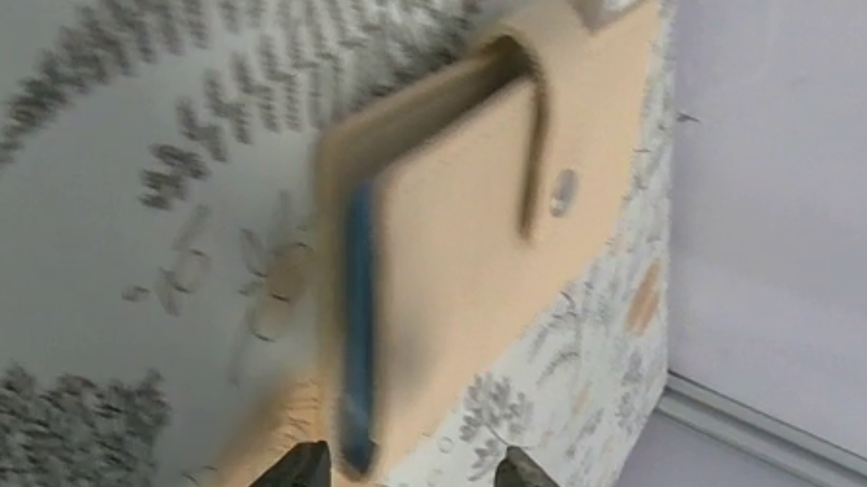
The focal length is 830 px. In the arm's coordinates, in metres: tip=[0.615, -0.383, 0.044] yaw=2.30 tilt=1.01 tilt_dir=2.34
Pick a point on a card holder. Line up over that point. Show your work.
Card holder: at (472, 170)
Where the gripper would land: (376, 440)
Offset right in the image ≈ 0.030 m
Offset up in the image ≈ 0.041 m
Image right, in the arm's axes = (cos(yaw), sin(yaw)) = (cos(2.30), sin(2.30)) = (-0.666, 0.746)
Image up, in the arm's axes = (-sin(yaw), cos(yaw)) = (-0.746, -0.666)
Move = offset right * image right + offset up * image up = 0.030 * (-0.666, 0.746) + 0.041 * (-0.746, -0.666) = (-0.051, -0.005) m
Goal = tip + move = (0.615, -0.383) + (-0.051, -0.005) = (0.564, -0.388) m
Distance to move = sqrt((-0.051)^2 + (-0.005)^2) = 0.051 m
Already lined up (within 0.02 m)? 0.051 >= 0.02, so no
